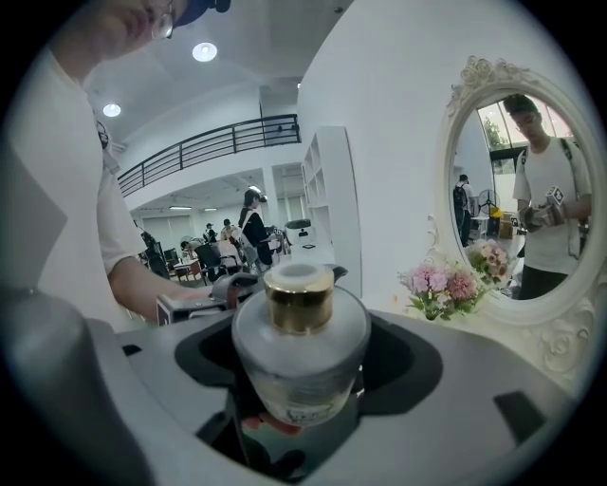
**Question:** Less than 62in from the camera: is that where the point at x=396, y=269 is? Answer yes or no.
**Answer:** yes

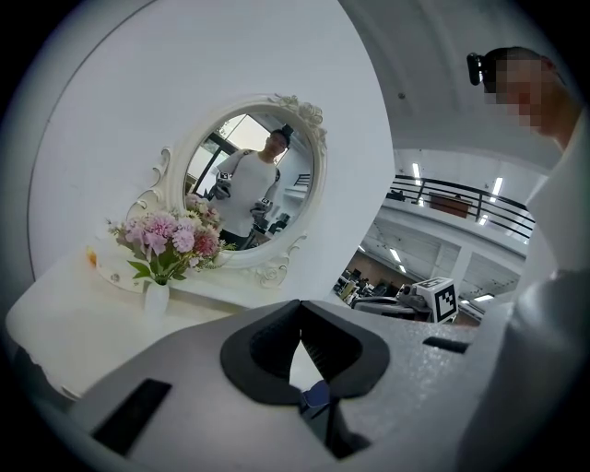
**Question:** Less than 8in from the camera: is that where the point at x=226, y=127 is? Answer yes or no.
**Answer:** no

